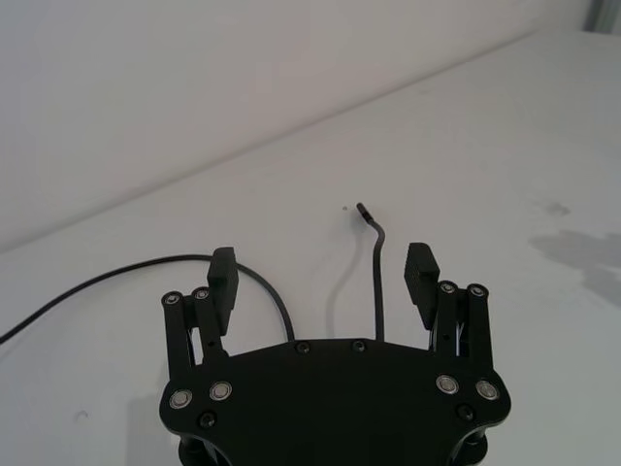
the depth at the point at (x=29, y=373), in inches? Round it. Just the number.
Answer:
12
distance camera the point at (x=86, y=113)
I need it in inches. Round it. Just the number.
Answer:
14
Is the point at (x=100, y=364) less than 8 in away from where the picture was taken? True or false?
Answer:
False.
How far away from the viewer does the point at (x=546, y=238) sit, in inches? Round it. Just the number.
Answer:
13
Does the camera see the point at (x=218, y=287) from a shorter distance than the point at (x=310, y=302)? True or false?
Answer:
True.
